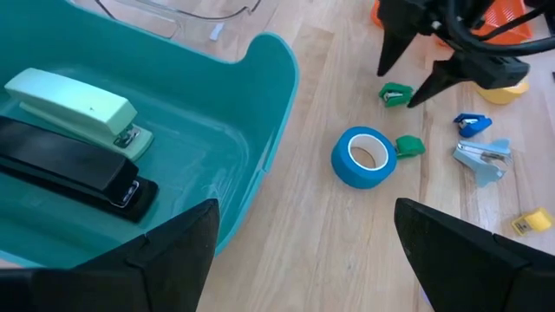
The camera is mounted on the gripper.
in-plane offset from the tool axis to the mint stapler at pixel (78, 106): 17 cm left, 2 cm up
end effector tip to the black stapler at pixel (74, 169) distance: 17 cm
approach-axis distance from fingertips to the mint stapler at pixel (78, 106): 12 cm
